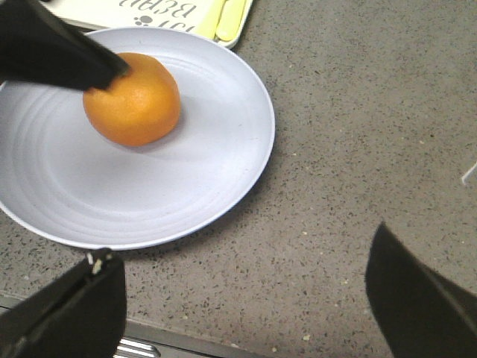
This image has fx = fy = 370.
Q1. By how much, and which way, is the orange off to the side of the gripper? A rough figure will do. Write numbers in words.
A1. left by eight centimetres

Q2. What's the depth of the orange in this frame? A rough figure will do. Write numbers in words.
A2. twenty-seven centimetres

